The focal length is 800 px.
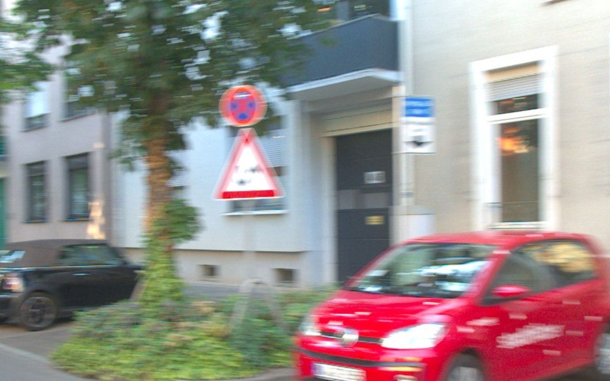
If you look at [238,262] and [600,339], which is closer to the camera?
[600,339]

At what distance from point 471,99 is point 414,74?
4.31ft

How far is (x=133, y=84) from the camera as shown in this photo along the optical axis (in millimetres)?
9360

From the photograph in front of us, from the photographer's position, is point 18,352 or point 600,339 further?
point 18,352

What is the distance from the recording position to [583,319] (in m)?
7.59

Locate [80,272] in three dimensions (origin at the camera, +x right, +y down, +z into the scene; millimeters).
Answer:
(-3805, 1327, 13329)

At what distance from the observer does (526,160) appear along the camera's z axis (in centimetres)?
1589

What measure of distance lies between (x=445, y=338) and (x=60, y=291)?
8.50 m

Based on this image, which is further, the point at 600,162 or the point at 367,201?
the point at 367,201

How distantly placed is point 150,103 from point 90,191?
1559 centimetres

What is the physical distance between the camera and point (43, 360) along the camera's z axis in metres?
9.98

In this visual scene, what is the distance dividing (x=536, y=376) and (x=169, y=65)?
5714 millimetres

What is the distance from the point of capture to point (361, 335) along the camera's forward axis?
21.4 feet

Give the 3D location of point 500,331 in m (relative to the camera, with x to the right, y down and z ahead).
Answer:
(1.60, 1.10, 6.69)

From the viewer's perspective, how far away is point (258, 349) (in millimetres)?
8013

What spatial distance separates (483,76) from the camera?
1323cm

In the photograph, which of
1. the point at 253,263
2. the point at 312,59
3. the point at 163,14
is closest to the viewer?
the point at 163,14

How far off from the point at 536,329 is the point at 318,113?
32.8 feet

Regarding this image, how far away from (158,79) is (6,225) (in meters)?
23.0

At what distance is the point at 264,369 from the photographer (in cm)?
798

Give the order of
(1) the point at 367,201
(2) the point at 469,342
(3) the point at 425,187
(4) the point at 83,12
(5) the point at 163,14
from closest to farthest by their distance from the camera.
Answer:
(2) the point at 469,342 < (5) the point at 163,14 < (4) the point at 83,12 < (3) the point at 425,187 < (1) the point at 367,201

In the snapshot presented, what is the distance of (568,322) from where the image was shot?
7.41 metres

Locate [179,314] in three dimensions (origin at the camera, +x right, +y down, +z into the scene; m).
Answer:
(-1.41, 1.33, 8.92)
